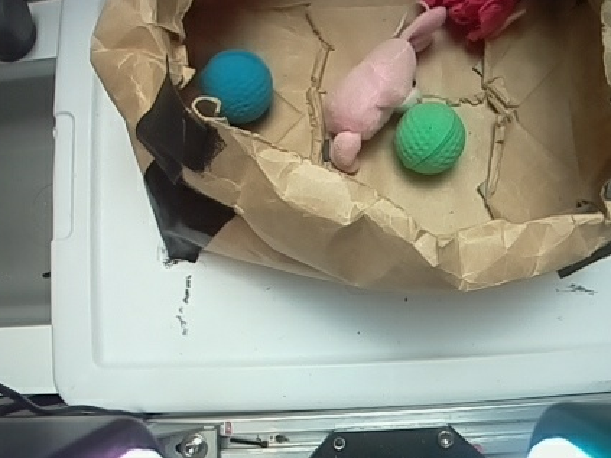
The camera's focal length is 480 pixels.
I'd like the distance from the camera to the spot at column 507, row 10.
30.3cm
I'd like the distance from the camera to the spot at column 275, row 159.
20.1cm
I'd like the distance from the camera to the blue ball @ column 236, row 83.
29.2cm
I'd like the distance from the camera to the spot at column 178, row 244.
31.4cm
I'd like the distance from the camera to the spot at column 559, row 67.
29.5cm
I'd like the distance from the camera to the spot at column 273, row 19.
33.7cm
